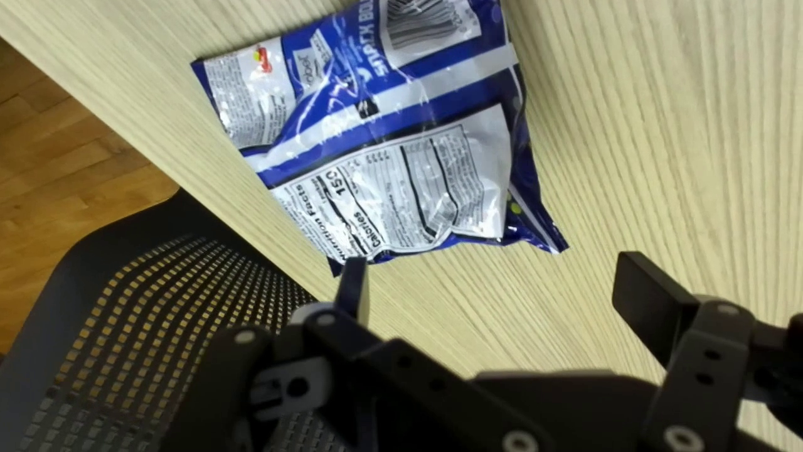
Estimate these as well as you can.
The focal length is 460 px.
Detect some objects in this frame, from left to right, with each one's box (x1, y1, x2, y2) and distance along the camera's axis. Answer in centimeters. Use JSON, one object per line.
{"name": "black mesh chair", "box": [0, 191, 344, 452], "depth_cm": 47.8}
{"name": "blue snack bag", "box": [205, 0, 568, 274], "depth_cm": 17.3}

